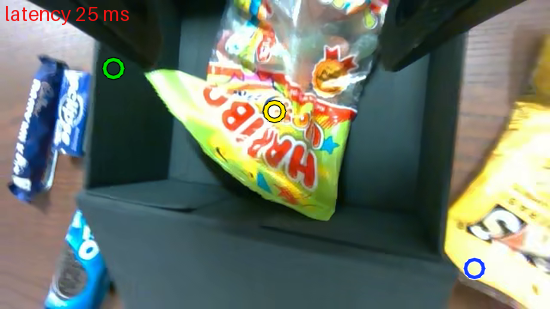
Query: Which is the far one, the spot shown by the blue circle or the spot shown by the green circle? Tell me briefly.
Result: I'd go with the spot shown by the green circle.
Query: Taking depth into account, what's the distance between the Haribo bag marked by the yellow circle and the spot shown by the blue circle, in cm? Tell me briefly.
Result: Roughly 13.4 cm.
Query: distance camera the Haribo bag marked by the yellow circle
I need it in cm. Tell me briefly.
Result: I'd estimate 17.6 cm.
